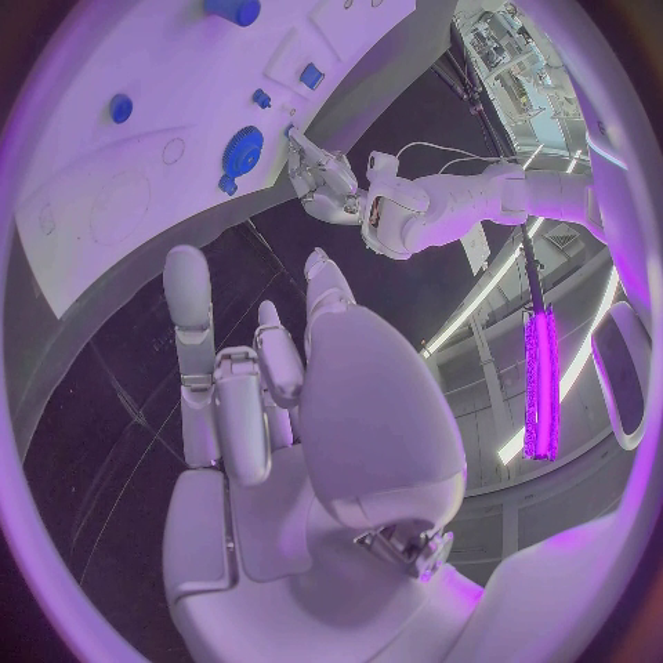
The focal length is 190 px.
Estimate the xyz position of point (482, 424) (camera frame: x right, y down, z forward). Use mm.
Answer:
(2311, 1106, 2021)

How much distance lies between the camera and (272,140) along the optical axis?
22.4 cm

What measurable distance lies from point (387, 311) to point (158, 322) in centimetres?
114.8

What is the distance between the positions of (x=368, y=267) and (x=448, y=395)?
249.7 cm

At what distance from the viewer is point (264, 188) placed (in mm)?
335

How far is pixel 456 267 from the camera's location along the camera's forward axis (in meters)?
0.995

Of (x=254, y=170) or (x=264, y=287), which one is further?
(x=264, y=287)

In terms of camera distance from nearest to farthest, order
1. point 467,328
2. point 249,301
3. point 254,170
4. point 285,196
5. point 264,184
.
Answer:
point 254,170 → point 264,184 → point 285,196 → point 249,301 → point 467,328

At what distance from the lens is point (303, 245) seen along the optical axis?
3.185 ft

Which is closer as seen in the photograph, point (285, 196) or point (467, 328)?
point (285, 196)

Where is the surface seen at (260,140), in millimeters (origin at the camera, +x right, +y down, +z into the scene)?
(-84, -196, 182)

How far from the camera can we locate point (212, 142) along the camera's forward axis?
0.137 metres

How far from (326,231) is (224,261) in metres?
0.538

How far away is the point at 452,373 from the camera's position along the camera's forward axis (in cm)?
253.3

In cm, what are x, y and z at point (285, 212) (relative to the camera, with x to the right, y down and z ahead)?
(-21.6, -51.2, 90.9)

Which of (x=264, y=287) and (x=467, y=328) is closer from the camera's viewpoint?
(x=264, y=287)

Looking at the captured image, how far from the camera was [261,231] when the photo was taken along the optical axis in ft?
3.075

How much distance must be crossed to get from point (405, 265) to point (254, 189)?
917mm

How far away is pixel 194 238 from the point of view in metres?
0.241

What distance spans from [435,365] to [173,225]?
3.179 metres

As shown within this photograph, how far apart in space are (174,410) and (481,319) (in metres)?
3.731

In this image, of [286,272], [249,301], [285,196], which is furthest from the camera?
[286,272]

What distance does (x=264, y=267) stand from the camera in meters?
0.920
